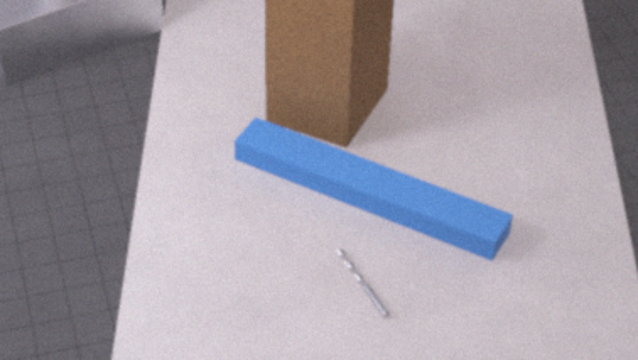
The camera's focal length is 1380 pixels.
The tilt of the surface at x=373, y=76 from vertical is 0°.
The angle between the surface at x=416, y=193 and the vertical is 90°.
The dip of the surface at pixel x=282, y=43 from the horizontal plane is 90°.
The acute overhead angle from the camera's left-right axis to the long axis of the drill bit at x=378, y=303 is 62°.
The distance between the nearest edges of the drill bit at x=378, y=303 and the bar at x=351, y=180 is 48 mm.
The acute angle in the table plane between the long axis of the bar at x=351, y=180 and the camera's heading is 63°.
